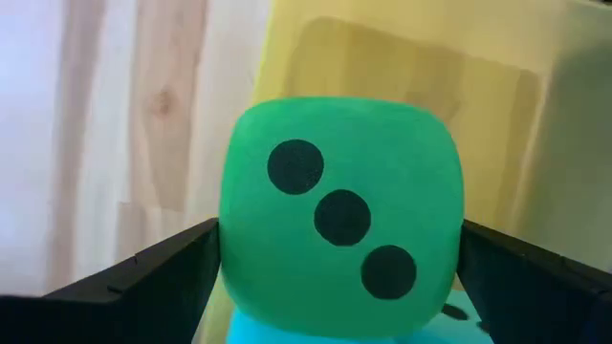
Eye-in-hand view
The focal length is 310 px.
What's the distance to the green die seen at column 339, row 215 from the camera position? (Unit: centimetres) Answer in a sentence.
Along the camera's viewing axis, the green die seen at column 339, row 215 is 9.3 centimetres out.
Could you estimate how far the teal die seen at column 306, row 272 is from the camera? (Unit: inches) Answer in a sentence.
The range from the camera to the teal die seen at column 306, row 272 is 3.7 inches.
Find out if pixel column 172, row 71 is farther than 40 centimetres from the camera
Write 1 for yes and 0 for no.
0
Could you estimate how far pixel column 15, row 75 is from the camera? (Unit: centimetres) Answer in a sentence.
The camera is separated from pixel column 15, row 75 by 19.2 centimetres.
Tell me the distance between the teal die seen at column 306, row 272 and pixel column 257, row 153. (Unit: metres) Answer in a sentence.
The straight-line distance between the teal die seen at column 306, row 272 and pixel column 257, row 153 is 0.039 metres.
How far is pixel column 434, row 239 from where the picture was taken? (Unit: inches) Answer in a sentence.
From the viewpoint of this photo, pixel column 434, row 239 is 3.7 inches away.
